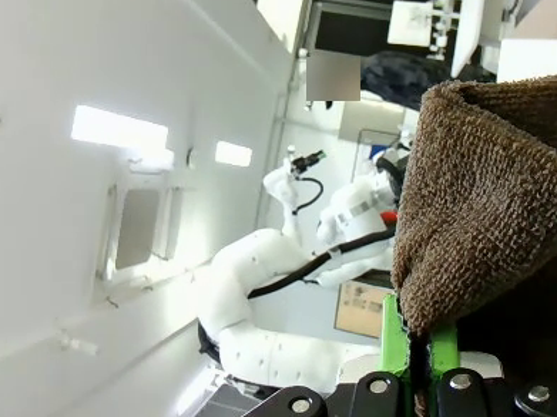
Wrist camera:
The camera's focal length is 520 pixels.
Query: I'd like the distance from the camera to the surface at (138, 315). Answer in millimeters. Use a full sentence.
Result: In this image, the depth of the surface at (138, 315) is roughly 3505 millimeters.
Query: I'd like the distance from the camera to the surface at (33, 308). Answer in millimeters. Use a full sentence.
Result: In this image, the depth of the surface at (33, 308) is roughly 2339 millimeters.
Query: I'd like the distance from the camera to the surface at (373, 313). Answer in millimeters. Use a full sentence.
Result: In this image, the depth of the surface at (373, 313) is roughly 3213 millimeters.
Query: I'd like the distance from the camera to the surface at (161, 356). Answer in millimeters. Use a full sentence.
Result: In this image, the depth of the surface at (161, 356) is roughly 4007 millimeters.
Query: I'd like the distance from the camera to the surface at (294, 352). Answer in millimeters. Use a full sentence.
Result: In this image, the depth of the surface at (294, 352) is roughly 931 millimeters.
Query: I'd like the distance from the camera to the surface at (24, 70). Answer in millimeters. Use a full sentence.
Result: In this image, the depth of the surface at (24, 70) is roughly 2003 millimeters.
